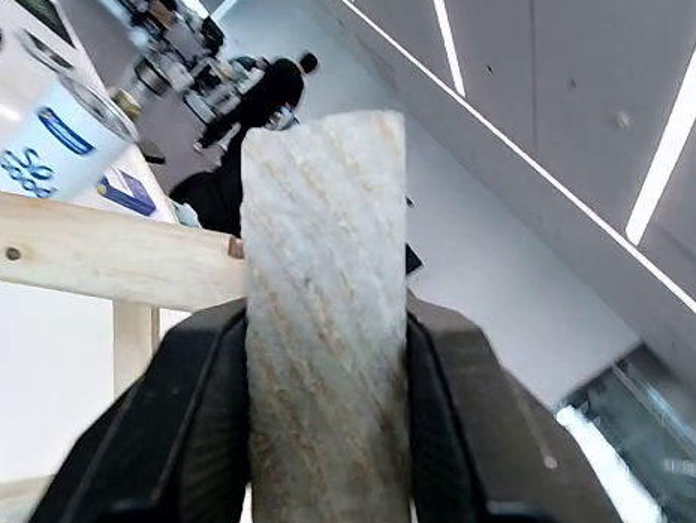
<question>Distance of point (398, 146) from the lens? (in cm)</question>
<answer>8.3 cm.</answer>
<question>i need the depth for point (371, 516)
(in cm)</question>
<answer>7.4 cm.</answer>
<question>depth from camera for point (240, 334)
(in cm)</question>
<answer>7.6 cm.</answer>
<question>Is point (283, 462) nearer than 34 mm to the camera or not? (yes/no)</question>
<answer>No.</answer>
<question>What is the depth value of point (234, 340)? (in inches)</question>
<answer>2.9 in.</answer>
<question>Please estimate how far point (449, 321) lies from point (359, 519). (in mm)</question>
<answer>36 mm.</answer>
